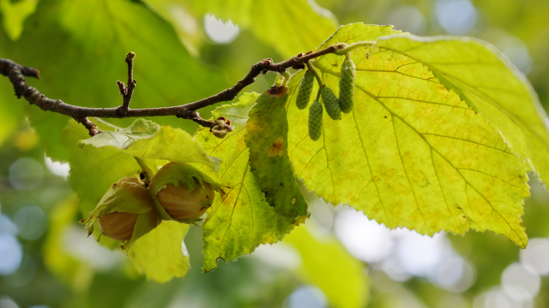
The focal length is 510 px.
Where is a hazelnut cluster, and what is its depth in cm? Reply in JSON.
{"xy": [152, 202], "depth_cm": 17.8}
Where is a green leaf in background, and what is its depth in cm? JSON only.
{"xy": [408, 148], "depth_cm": 19.2}
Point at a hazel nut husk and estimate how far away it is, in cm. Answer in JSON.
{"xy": [124, 212], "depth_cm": 17.6}
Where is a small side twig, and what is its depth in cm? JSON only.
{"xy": [129, 87], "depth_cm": 17.3}
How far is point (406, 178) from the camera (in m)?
0.195
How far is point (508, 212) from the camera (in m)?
0.182
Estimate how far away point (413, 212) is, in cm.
19.8
